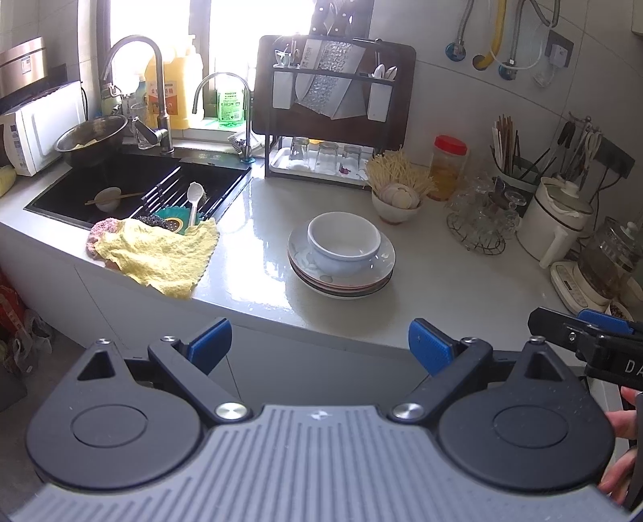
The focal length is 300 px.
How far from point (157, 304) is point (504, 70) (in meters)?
0.995

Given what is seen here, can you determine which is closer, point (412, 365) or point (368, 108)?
point (412, 365)

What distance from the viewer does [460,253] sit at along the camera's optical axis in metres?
0.630

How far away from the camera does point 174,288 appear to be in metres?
0.459

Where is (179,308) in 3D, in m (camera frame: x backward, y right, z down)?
(-0.485, -0.251, 0.099)

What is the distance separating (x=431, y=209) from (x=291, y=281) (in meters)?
0.445

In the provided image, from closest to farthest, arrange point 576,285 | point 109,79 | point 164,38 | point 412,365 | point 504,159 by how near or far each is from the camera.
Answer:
point 412,365, point 576,285, point 504,159, point 164,38, point 109,79

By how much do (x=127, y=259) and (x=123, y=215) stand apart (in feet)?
1.773

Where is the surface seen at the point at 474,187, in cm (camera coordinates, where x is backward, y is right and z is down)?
(-60.8, 34.3, -14.6)

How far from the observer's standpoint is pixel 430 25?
577mm

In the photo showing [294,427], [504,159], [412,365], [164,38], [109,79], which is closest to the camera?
[294,427]

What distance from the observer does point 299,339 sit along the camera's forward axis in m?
0.465

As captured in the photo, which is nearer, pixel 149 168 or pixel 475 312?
pixel 475 312

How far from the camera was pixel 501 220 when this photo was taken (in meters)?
0.601

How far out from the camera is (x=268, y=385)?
0.623 metres

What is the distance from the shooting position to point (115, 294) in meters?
0.530

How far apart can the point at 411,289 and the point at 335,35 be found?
0.548 meters

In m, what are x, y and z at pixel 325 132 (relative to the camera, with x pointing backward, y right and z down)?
(-0.754, 0.010, -0.314)

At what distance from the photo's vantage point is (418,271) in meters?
0.572

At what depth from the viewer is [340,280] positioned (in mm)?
459

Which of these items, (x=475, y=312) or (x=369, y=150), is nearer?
(x=475, y=312)

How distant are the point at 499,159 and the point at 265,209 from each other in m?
0.626

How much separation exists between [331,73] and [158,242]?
509 millimetres
